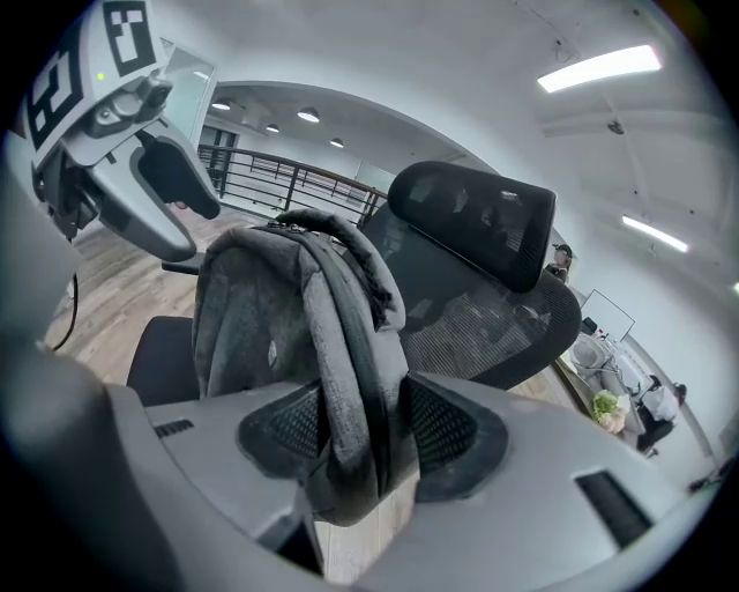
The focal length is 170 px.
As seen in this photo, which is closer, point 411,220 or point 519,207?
point 519,207

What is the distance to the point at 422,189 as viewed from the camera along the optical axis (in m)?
0.344

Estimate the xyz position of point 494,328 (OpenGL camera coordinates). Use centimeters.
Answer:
(17.9, -5.5, -22.1)

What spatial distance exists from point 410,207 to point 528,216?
0.806 feet

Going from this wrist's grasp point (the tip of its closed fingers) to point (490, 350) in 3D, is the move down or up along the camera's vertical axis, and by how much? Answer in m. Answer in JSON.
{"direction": "down", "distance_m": 0.032}

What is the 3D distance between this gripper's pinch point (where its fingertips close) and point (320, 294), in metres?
0.057

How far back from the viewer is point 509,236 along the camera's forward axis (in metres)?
0.210

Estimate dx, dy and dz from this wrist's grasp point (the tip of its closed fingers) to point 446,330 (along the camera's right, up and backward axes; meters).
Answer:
(0.128, -0.010, -0.161)

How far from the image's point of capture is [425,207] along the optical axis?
1.121 feet

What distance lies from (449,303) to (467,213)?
6.43 inches

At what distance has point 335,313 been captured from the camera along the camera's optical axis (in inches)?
3.88

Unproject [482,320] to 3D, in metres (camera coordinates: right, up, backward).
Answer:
(0.166, -0.045, -0.236)

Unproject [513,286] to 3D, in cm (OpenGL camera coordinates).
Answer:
(20.5, 0.7, -21.3)

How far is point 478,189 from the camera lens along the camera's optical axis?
0.850 feet

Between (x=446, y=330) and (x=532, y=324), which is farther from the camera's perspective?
(x=446, y=330)

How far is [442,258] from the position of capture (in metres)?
0.314

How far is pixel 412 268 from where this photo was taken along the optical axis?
0.355 m

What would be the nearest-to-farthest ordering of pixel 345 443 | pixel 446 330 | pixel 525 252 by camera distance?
pixel 345 443
pixel 525 252
pixel 446 330

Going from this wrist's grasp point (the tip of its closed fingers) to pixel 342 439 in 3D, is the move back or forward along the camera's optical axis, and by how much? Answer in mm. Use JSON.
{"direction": "back", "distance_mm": 20}

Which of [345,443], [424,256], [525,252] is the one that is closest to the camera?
[345,443]

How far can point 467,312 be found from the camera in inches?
10.05

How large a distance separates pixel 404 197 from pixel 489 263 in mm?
248

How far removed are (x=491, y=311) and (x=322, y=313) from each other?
0.815 ft

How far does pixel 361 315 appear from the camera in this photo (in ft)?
0.328

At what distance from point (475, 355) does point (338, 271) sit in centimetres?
23.4

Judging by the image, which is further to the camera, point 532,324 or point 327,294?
point 532,324

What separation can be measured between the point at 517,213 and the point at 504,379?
0.237m
